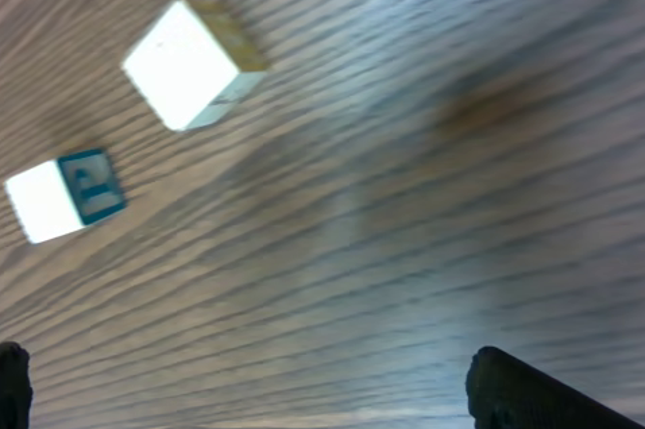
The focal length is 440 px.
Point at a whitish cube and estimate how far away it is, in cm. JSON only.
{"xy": [66, 193], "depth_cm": 16.8}
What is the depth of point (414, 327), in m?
0.16
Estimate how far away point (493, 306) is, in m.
0.15
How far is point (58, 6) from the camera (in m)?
0.18
